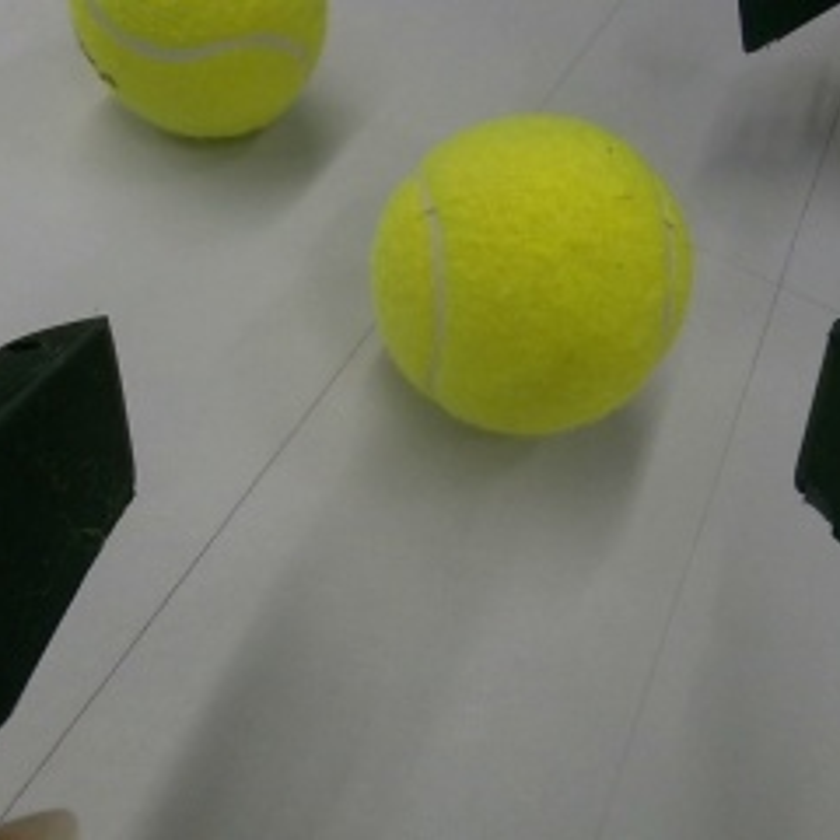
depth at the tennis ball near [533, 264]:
133 mm
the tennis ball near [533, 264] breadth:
62 mm
